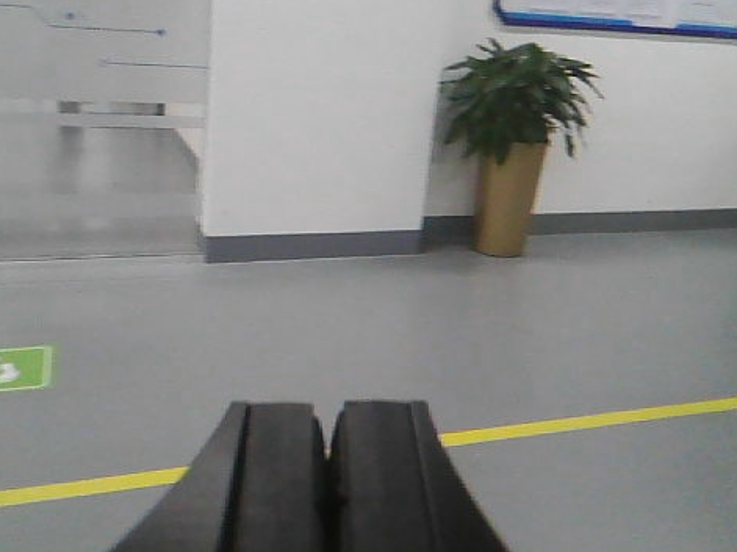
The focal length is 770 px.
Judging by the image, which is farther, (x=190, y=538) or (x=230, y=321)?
(x=230, y=321)

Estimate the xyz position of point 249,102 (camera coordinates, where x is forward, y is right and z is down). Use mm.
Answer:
(3027, -474, -699)

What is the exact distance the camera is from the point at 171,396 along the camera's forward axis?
2068 millimetres

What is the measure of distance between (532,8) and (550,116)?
20.90 inches

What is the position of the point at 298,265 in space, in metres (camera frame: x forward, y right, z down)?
(3.201, -0.292, -0.045)

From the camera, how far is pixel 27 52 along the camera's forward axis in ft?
8.919

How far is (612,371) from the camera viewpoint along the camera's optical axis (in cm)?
246.7

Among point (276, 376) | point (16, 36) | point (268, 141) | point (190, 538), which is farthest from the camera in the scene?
point (268, 141)

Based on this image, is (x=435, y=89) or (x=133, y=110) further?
(x=435, y=89)

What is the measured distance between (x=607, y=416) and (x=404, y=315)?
82.4cm

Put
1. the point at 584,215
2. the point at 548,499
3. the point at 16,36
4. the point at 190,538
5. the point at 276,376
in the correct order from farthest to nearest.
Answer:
the point at 584,215 > the point at 16,36 > the point at 276,376 > the point at 548,499 > the point at 190,538

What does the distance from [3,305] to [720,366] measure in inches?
93.02

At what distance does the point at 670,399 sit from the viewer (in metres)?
2.318

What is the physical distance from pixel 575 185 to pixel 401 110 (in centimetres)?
117.2

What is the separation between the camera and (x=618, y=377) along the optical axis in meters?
2.432

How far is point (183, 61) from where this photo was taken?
2922 millimetres

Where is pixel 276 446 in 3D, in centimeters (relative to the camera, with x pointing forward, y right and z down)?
(11.3, -1.3, 2.5)

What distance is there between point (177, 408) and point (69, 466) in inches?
13.39

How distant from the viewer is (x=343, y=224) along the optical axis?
131.30 inches

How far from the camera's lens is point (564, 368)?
246.3 cm

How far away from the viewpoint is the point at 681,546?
66.02 inches

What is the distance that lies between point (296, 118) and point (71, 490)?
1.873m
